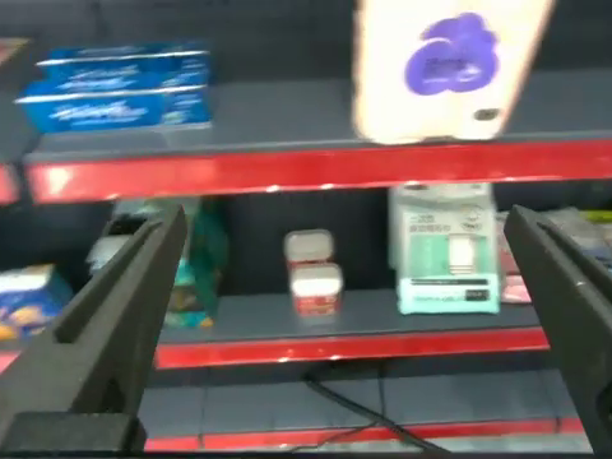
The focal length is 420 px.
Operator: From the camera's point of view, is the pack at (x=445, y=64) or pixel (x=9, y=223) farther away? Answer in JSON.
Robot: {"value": "pixel (x=9, y=223)"}
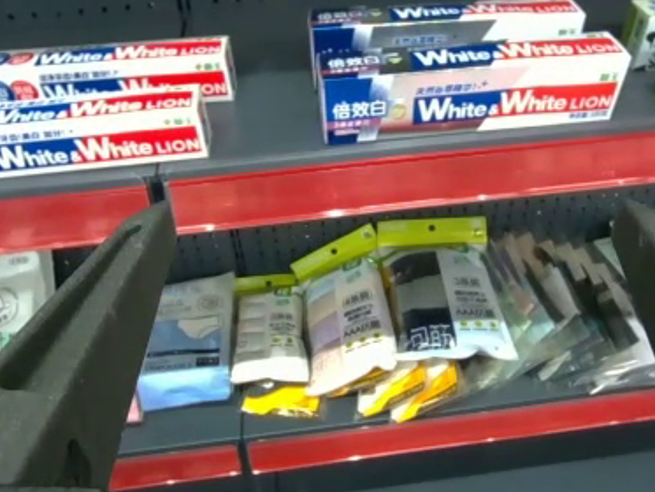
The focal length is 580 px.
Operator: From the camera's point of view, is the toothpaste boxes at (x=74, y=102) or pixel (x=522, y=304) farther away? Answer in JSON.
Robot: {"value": "pixel (x=522, y=304)"}
